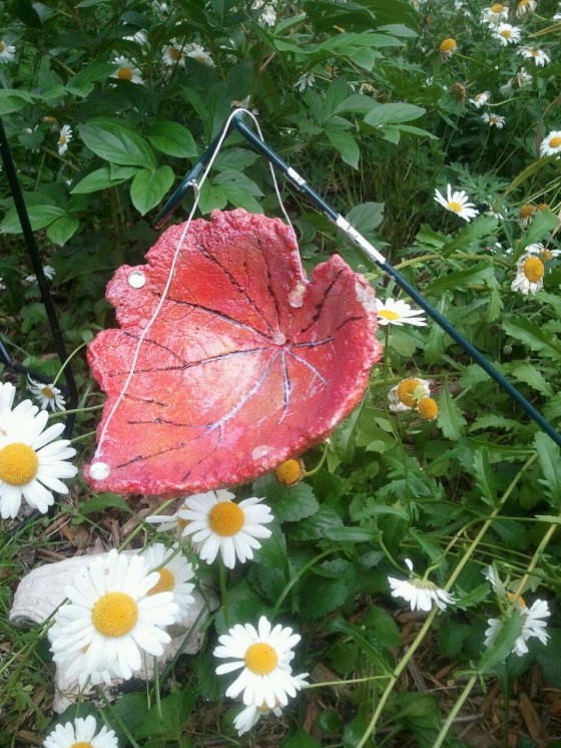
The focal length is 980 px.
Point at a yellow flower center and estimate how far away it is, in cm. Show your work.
Pixel: (114, 615)
Opposite edges: (94, 626), (135, 603)
Size in pixels = sqrt((135 - 94)^2 + (626 - 603)^2) = 47 px
True size ≈ 2.5 cm
Depth = focal length * true size / size in pixels = 980 * 2.5 / 47 = 52.1 cm
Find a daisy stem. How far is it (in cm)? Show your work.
Pixel: (224, 593)
Opposite edges: (222, 564), (226, 627)
Size in pixels = sqrt((226 - 222)^2 + (627 - 564)^2) = 63 px
True size ≈ 3.8 cm
Depth = focal length * true size / size in pixels = 980 * 3.8 / 63 = 59.1 cm
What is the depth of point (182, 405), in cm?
57.8
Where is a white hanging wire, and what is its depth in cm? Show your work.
Pixel: (120, 397)
Opposite edges: (90, 472), (255, 117)
Size in pixels = sqrt((255 - 90)^2 + (472 - 117)^2) = 391 px
True size ≈ 20.4 cm
Depth = focal length * true size / size in pixels = 980 * 20.4 / 391 = 51.1 cm
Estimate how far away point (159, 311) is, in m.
0.597
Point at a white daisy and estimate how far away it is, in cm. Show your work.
Pixel: (112, 617)
Opposite edges: (67, 671), (152, 572)
Size in pixels = sqrt((152 - 67)^2 + (671 - 572)^2) = 130 px
True size ≈ 7.1 cm
Depth = focal length * true size / size in pixels = 980 * 7.1 / 130 = 53.5 cm
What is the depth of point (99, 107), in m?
0.821
